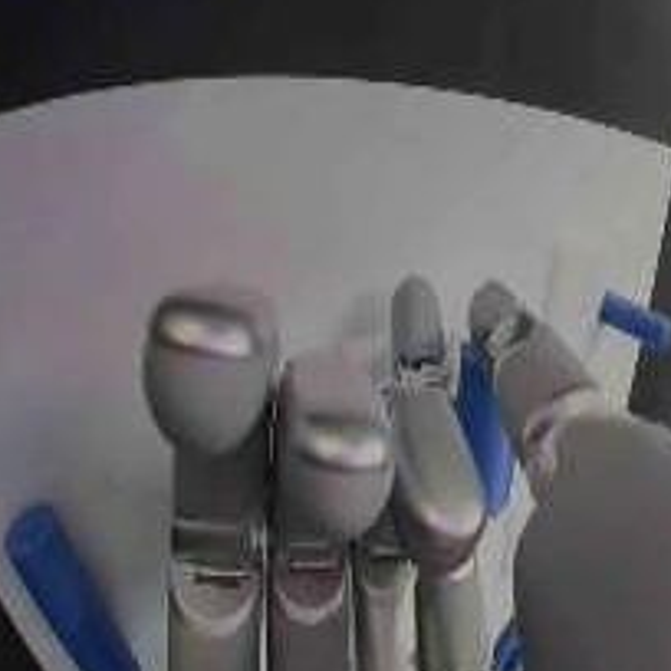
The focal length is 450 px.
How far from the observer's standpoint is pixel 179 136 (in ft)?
0.350

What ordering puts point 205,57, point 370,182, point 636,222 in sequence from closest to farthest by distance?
point 205,57
point 370,182
point 636,222

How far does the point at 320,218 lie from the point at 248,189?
23 millimetres

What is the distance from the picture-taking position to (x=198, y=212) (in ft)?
0.373

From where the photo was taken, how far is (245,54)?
0.361 ft

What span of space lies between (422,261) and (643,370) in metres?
0.299

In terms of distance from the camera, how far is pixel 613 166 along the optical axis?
207 mm

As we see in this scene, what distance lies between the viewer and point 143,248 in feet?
0.357

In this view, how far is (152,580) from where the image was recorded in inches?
5.07

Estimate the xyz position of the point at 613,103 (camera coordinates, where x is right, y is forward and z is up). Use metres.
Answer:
(0.139, 0.198, 0.107)

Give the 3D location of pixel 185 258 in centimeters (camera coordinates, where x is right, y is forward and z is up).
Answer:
(-3.9, 11.5, 1.6)

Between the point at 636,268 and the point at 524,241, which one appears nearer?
the point at 524,241

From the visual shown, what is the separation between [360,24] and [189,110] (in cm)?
5.3

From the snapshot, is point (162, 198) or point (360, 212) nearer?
point (162, 198)

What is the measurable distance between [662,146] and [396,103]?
231 millimetres

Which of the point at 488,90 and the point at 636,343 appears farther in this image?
the point at 636,343

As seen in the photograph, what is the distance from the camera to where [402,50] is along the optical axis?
13.3 cm

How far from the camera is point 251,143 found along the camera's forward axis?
4.58 inches

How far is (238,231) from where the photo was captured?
12.1 centimetres

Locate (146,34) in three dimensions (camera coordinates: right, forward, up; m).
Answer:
(-0.047, 0.097, 0.056)

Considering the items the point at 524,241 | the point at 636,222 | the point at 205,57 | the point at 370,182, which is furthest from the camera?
the point at 636,222

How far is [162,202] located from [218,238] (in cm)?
1.7

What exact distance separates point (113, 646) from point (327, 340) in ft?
0.325
